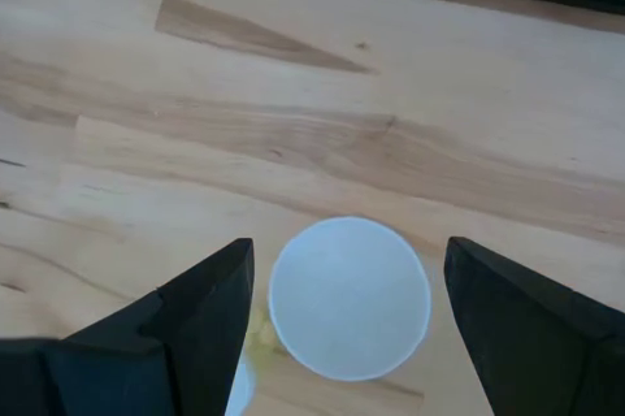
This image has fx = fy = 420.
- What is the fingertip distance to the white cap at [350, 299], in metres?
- 0.014 m
